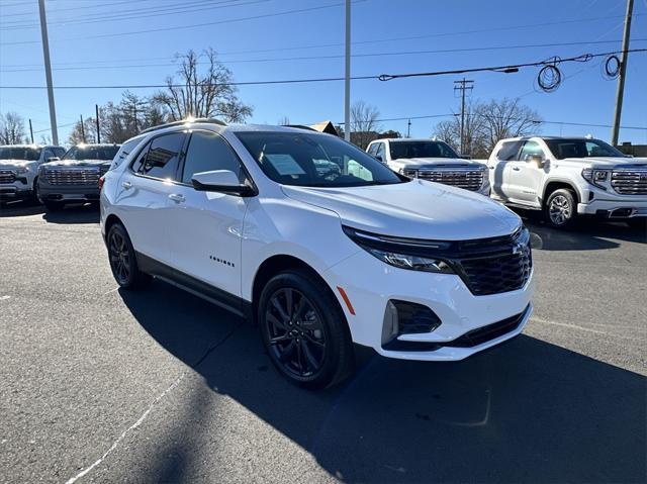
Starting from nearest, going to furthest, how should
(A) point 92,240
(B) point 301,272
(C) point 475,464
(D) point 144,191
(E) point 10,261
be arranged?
1. (C) point 475,464
2. (B) point 301,272
3. (D) point 144,191
4. (E) point 10,261
5. (A) point 92,240

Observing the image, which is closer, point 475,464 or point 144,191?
point 475,464

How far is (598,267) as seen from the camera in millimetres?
6164

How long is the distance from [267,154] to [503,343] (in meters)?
2.15

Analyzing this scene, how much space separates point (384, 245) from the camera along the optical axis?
2.52m

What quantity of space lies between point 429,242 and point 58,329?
337 cm

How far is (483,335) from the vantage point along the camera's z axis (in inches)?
106

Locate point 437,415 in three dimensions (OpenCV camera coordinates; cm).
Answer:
(69, 105, 275)

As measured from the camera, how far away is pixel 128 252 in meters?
4.84

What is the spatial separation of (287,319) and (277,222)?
0.65 metres

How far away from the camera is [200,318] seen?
14.1 ft

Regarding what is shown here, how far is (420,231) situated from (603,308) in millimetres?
3099

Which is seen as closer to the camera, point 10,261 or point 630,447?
point 630,447

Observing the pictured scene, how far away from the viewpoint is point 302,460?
7.80ft

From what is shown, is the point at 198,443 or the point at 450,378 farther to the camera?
the point at 450,378

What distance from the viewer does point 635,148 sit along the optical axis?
41.6 m

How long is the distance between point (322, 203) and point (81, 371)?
2.14 m

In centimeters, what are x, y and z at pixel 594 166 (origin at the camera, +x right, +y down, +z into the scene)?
(487, -136, 819)

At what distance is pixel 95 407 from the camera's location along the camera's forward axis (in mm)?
2822

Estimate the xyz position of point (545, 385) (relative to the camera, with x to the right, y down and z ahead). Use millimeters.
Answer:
(1503, 972, 3090)

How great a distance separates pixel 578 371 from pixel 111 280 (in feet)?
16.3

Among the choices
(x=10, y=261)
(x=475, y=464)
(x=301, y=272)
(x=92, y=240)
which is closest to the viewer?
(x=475, y=464)

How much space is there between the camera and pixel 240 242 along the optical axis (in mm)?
3242
